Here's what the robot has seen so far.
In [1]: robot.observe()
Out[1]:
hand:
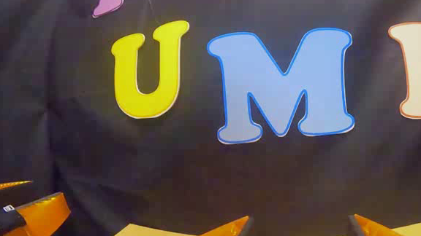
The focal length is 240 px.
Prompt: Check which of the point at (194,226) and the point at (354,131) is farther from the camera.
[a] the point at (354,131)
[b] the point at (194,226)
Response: b

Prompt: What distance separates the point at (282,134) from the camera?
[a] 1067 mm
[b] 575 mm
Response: b

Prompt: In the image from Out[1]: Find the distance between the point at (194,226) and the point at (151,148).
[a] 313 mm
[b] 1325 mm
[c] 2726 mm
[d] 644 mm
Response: a

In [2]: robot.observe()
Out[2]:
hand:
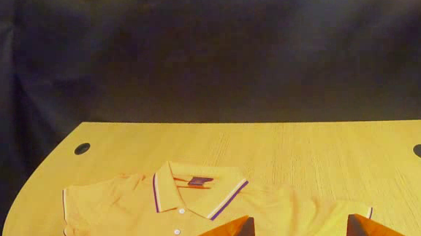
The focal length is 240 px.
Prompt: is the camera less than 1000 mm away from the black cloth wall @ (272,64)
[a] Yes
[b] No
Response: a

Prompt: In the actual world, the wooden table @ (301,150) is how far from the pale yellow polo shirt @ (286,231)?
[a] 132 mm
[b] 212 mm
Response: b

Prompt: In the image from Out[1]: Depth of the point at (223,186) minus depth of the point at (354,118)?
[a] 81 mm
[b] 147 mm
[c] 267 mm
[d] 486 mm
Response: b

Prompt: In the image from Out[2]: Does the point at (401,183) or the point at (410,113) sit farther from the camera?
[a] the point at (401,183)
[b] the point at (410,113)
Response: b

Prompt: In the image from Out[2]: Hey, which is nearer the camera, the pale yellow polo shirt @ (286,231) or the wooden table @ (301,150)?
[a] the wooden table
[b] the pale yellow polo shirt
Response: b

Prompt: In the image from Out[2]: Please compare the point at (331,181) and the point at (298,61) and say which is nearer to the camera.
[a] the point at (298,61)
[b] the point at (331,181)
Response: b

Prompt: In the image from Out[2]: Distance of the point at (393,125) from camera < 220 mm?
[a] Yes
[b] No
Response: b

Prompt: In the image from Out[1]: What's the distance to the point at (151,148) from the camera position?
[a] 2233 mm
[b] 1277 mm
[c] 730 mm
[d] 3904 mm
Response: c

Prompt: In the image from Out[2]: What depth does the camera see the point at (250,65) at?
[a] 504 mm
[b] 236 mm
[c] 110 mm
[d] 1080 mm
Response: a

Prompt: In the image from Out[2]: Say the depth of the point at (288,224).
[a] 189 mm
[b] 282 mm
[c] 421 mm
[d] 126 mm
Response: b

